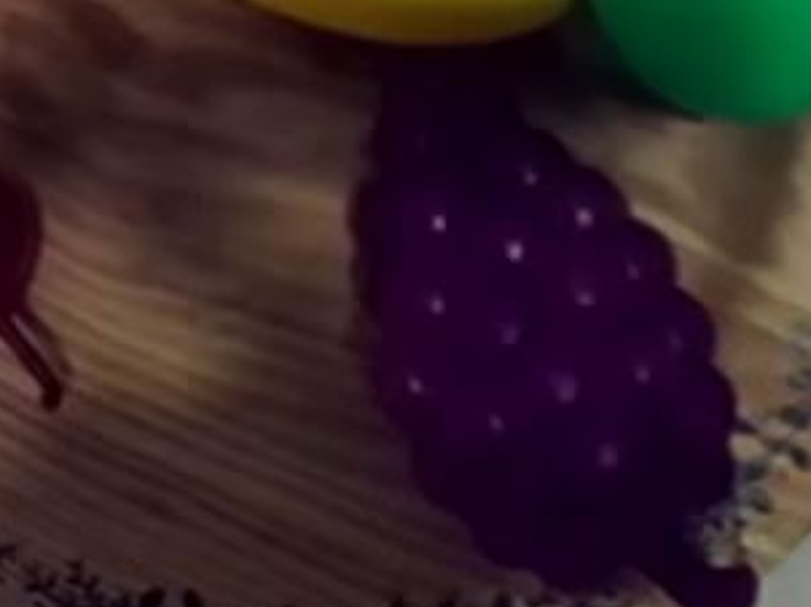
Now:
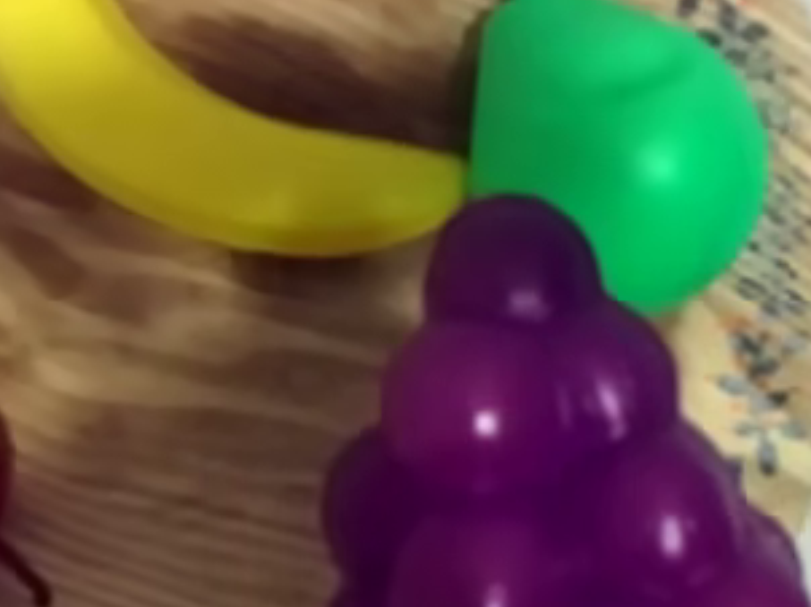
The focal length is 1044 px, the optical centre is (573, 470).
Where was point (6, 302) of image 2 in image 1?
[55, 73]
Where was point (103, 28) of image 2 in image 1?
out of view
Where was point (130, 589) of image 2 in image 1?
[152, 400]
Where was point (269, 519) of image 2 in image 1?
[318, 330]
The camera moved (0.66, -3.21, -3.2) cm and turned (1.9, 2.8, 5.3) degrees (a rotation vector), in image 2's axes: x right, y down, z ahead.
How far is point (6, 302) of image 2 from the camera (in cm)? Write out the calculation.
In image 1: (55, 73)
Lens distortion: too large to triangulate
Depth ≈ 24.3 cm
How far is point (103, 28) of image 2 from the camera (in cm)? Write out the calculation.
In image 1: out of view, so can't triangulate
Depth ≈ 20.2 cm
